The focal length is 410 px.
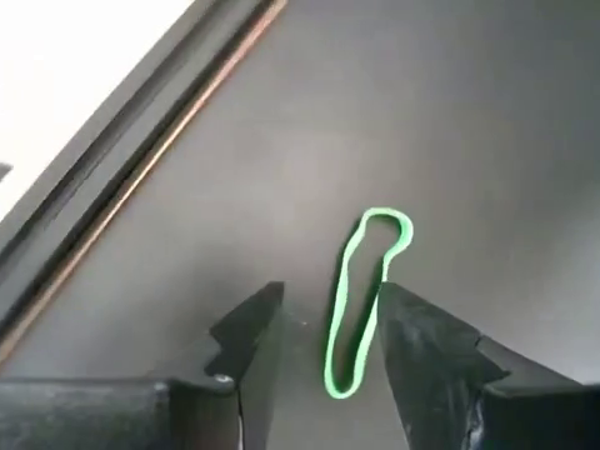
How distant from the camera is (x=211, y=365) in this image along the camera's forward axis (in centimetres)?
6.1

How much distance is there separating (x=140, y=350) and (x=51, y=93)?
10.3 cm

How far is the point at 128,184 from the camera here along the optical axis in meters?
0.153

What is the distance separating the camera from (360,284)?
0.166 meters

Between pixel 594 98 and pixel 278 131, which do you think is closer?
pixel 278 131

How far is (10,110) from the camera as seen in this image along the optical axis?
149 millimetres

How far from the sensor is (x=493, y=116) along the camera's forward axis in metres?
0.190

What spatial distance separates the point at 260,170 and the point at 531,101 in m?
0.137

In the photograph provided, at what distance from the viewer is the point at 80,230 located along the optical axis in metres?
0.145

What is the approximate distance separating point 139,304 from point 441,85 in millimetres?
161

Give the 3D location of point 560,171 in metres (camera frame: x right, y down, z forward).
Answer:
(0.124, -0.025, 0.192)

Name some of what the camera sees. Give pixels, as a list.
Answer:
- green rubber band (363, 300)

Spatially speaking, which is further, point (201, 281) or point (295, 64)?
point (295, 64)

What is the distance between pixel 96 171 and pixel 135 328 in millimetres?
57

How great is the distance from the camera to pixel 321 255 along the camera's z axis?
16.4 cm

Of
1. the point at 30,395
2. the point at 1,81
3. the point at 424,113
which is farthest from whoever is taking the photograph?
the point at 424,113

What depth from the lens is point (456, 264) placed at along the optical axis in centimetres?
17.5

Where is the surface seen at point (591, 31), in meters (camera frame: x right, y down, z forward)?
(0.151, -0.100, 0.209)
